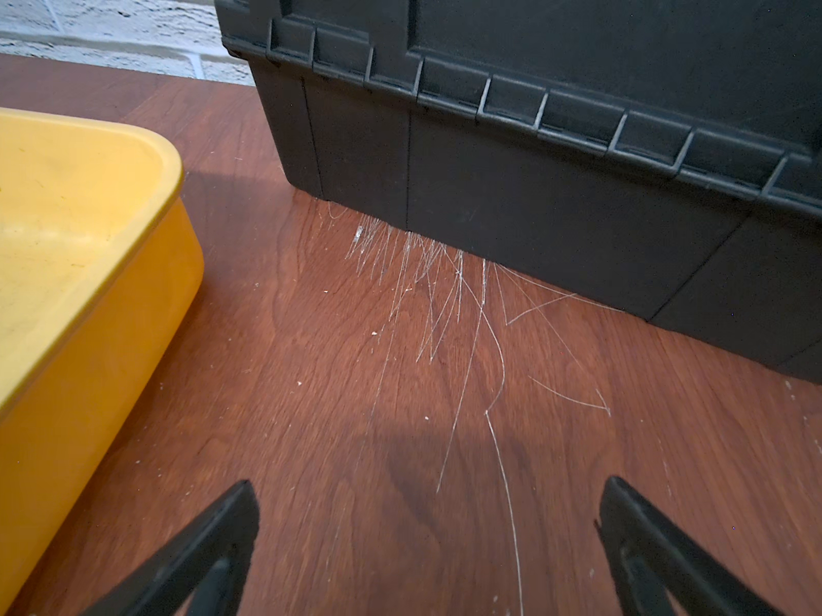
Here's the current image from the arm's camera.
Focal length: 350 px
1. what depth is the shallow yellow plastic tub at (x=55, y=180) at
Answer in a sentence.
The shallow yellow plastic tub at (x=55, y=180) is at a depth of 198 millimetres.
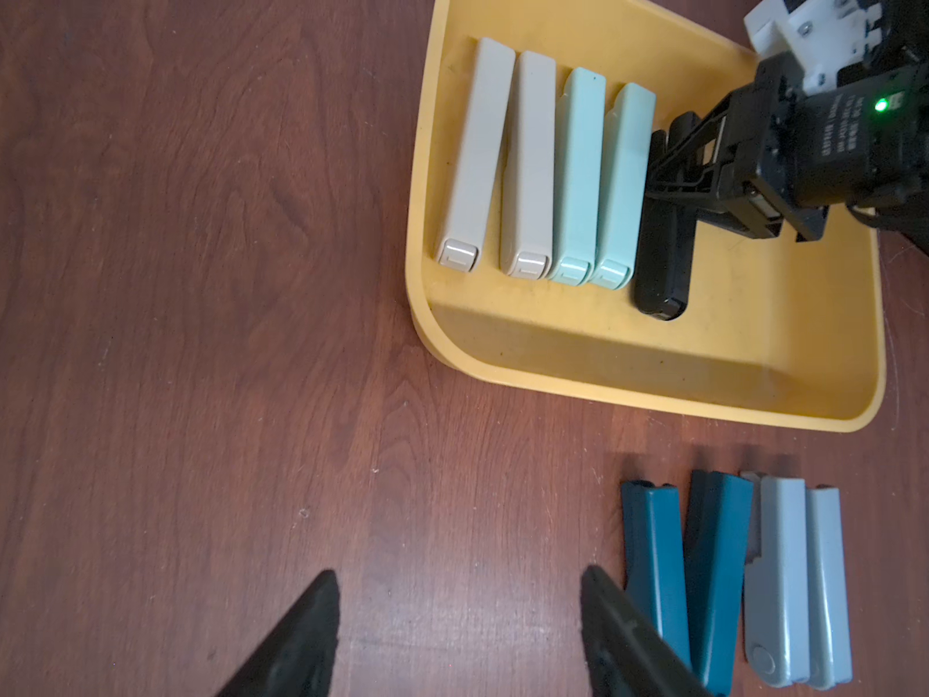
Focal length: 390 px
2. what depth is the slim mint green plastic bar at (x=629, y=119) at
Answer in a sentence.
The slim mint green plastic bar at (x=629, y=119) is at a depth of 283 millimetres.
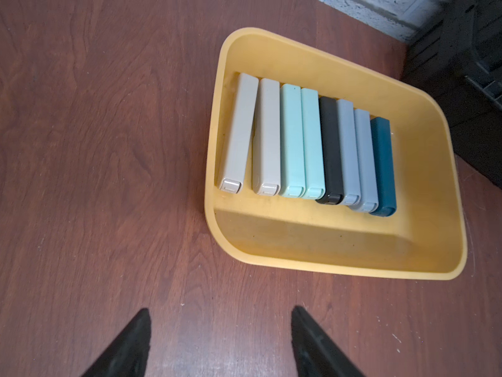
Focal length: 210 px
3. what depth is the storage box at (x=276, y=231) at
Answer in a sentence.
The storage box at (x=276, y=231) is at a depth of 279 millimetres.
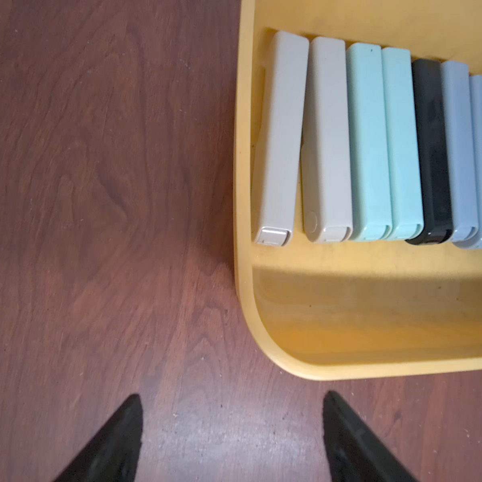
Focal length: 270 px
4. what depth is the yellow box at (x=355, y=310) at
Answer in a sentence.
The yellow box at (x=355, y=310) is at a depth of 234 millimetres.
